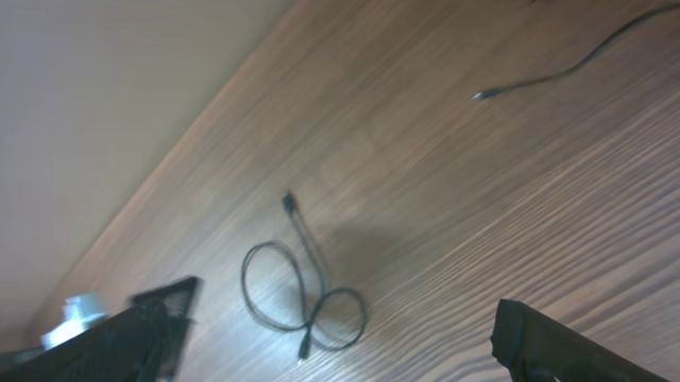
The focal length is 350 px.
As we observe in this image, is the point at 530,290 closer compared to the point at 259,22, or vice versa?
the point at 530,290

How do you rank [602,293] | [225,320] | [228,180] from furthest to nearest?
[228,180], [225,320], [602,293]

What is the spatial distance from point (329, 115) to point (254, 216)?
8.57 inches

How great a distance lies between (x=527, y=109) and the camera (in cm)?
41.1

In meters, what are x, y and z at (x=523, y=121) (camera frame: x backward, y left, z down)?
(-0.412, -0.225, -0.083)

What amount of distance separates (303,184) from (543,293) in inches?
14.03

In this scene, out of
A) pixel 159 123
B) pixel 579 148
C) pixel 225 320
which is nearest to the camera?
pixel 579 148

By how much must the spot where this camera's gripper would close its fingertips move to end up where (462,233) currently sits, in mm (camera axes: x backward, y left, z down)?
(-334, -157, 20)

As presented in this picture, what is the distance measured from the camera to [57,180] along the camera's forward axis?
66.8cm

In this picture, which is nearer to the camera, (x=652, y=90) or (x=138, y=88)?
(x=652, y=90)

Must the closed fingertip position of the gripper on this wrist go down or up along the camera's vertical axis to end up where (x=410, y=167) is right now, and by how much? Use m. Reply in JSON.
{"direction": "up", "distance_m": 0.067}

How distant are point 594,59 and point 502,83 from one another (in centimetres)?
9.6

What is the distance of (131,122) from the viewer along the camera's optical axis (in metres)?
0.655

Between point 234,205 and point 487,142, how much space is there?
43.1 cm

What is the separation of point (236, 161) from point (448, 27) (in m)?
0.417

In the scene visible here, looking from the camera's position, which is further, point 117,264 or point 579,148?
point 117,264

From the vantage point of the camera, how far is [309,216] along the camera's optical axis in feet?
1.780

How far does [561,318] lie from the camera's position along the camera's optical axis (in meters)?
0.367

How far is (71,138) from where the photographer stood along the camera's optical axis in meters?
0.616

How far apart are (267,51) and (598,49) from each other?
0.505 m

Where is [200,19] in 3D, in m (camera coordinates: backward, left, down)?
(-0.574, 0.229, -0.287)

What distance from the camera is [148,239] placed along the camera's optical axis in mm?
736

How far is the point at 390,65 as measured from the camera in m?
0.510

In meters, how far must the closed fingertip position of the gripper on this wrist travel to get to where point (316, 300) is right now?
0.443

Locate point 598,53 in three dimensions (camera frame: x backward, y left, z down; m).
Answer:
(-0.384, -0.295, -0.154)

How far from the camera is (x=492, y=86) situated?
435 millimetres

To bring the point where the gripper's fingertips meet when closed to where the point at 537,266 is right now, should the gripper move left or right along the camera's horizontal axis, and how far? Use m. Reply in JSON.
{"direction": "right", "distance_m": 0.226}
